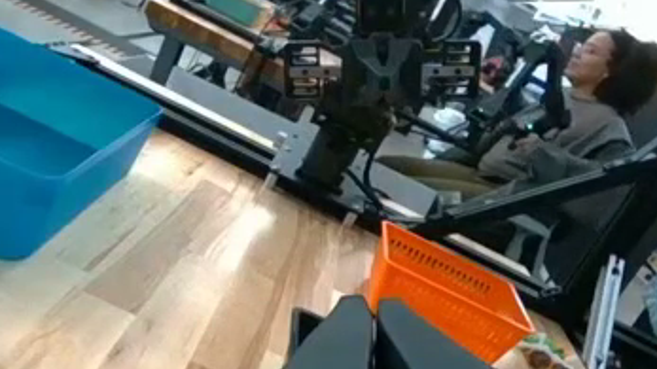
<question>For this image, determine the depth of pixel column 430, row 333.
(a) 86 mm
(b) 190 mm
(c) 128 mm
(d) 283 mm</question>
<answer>a</answer>
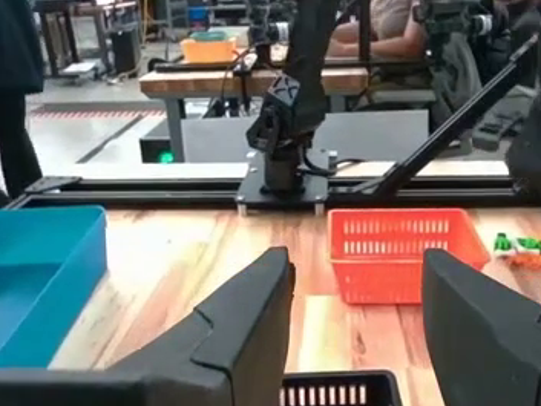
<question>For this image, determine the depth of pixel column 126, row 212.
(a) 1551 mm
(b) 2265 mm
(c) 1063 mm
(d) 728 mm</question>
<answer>d</answer>
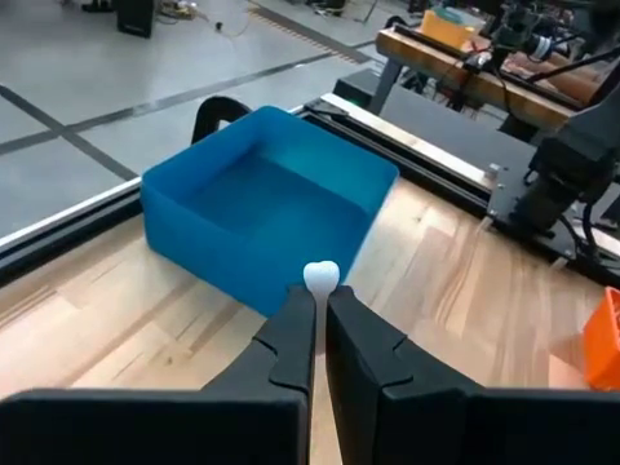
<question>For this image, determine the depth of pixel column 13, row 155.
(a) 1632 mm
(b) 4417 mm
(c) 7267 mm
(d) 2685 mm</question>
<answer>a</answer>
